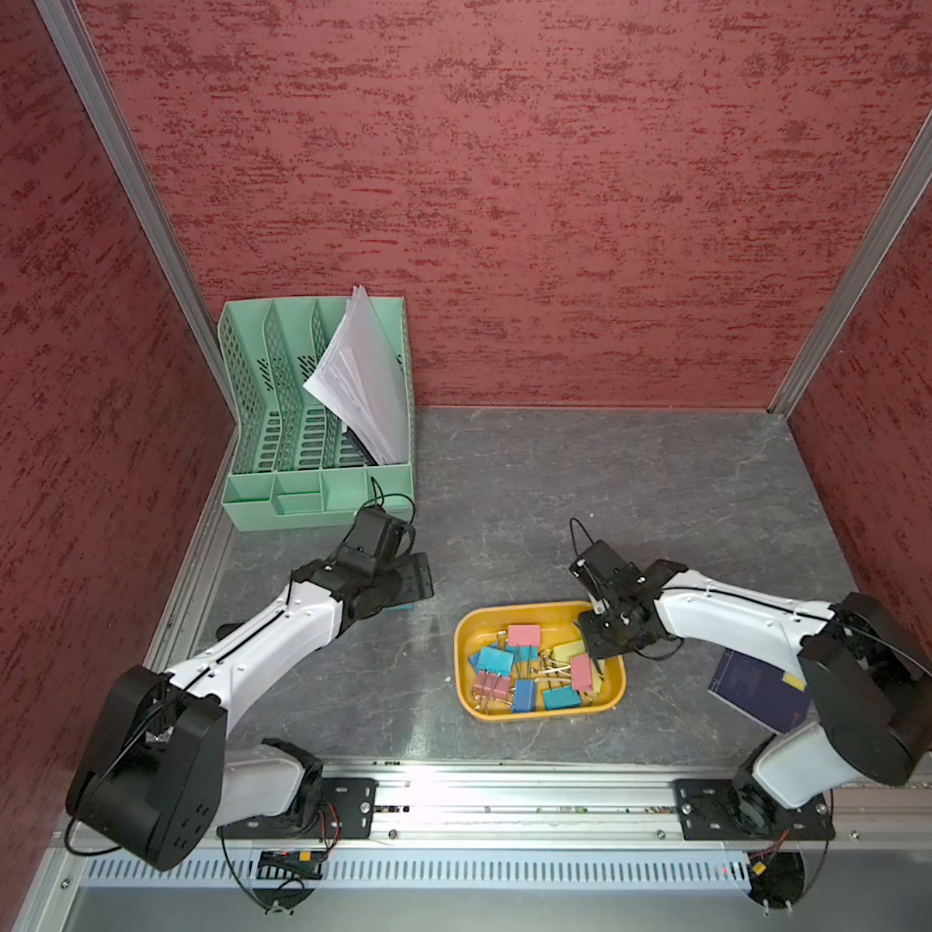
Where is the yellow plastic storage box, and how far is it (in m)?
(512, 659), 0.838 m
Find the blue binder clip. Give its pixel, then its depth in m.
(524, 690), 0.835 m
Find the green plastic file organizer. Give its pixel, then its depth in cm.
(321, 389), 90.1 cm
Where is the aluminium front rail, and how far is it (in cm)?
(604, 808), 76.9 cm
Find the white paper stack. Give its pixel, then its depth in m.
(361, 377), 0.958 m
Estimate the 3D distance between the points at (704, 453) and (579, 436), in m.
0.258
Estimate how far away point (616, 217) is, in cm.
92.7
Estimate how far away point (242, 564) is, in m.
0.992
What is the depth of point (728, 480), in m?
1.120
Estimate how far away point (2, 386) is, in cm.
65.4
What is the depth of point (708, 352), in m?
1.154
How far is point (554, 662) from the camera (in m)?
0.876
